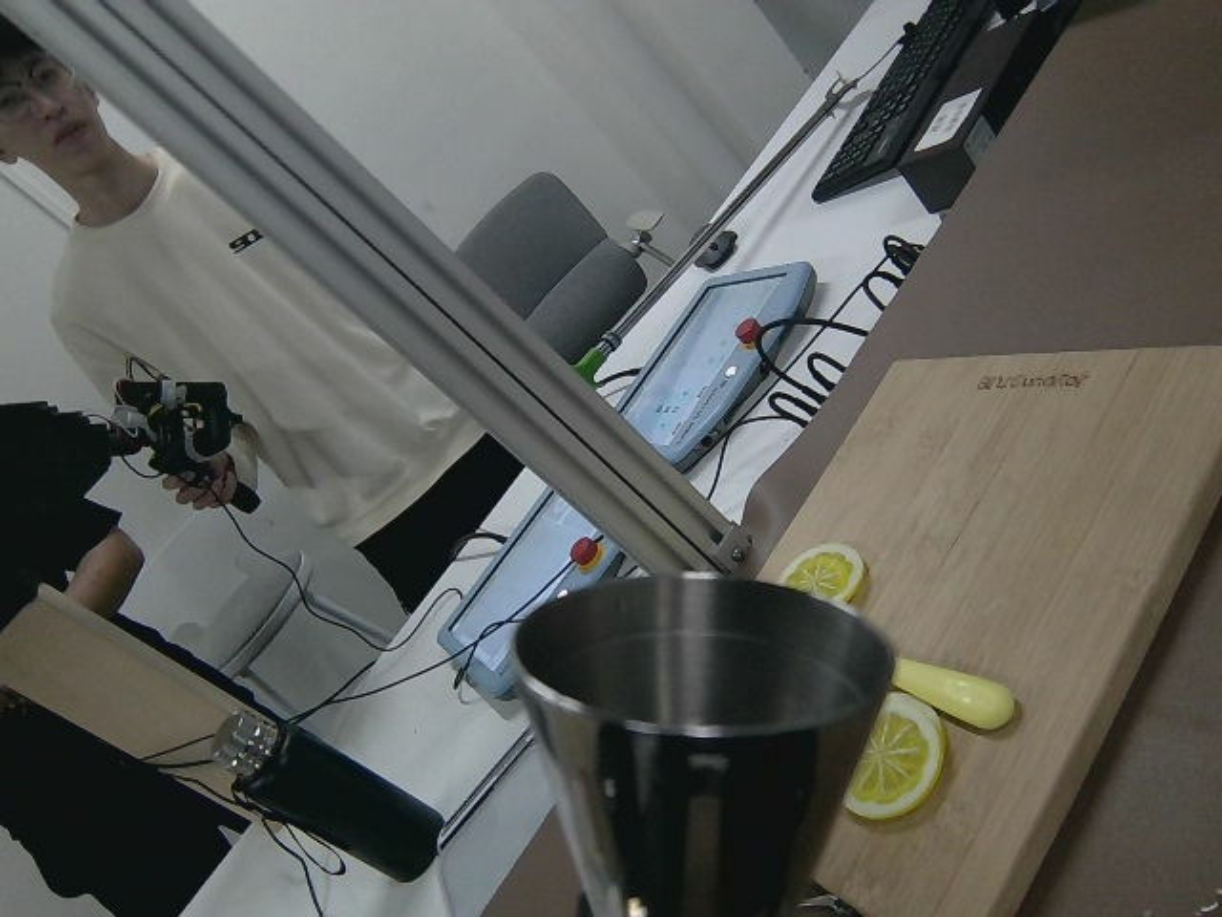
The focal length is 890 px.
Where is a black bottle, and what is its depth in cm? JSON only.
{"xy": [312, 788], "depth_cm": 77.5}
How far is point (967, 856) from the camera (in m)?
0.366
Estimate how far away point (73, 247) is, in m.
1.360
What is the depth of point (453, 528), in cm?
151.1
